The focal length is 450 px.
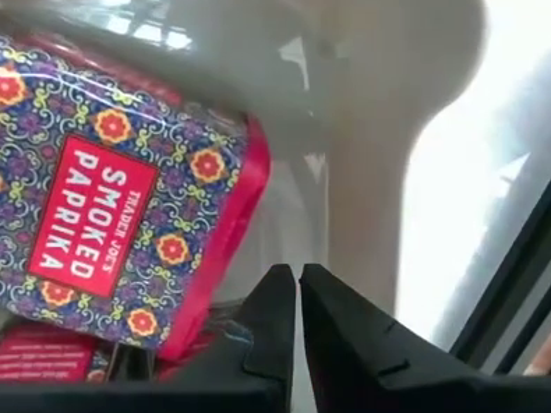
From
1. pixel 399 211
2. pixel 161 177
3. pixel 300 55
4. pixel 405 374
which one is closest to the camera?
pixel 405 374

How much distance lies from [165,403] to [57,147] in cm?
8.5

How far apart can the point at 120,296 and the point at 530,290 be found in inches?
5.97

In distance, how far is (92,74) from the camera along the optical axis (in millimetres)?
100

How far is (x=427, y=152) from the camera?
0.164 metres

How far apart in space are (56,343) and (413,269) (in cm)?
13.1

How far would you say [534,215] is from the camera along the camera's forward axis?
0.579ft

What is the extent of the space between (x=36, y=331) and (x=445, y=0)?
16.2 centimetres

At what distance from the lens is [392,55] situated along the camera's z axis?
0.151 meters

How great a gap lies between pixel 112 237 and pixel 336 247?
8.8cm

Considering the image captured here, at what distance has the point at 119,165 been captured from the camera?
4.19 inches

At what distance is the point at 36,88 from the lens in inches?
3.84

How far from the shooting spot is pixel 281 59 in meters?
0.145

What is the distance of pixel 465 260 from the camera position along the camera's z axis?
7.18 inches

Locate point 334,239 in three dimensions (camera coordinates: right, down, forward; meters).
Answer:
(0.022, 0.012, 0.172)

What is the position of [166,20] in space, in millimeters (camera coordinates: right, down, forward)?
(-33, -56, 137)

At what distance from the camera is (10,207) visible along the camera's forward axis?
0.107 m

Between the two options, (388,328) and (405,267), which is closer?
(388,328)

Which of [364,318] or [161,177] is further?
[161,177]

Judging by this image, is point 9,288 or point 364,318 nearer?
point 364,318

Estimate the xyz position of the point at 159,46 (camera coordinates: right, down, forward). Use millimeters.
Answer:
(-36, -49, 139)

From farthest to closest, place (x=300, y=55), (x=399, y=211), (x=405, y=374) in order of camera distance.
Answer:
(x=399, y=211)
(x=300, y=55)
(x=405, y=374)

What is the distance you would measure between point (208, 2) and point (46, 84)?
0.060 metres
